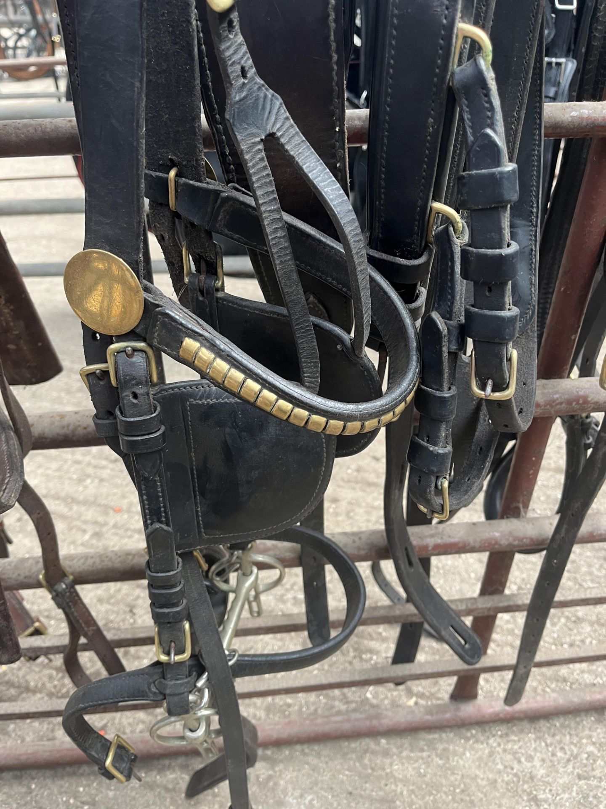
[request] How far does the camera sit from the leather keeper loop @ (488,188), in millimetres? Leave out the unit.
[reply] 441
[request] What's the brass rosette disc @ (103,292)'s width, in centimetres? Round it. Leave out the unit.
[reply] 5
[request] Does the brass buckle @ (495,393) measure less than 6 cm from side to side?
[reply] Yes.
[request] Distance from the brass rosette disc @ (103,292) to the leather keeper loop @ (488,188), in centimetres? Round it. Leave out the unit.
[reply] 22
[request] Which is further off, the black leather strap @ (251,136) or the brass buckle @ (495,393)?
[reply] brass buckle
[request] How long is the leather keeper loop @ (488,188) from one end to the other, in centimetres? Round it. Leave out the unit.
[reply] 3
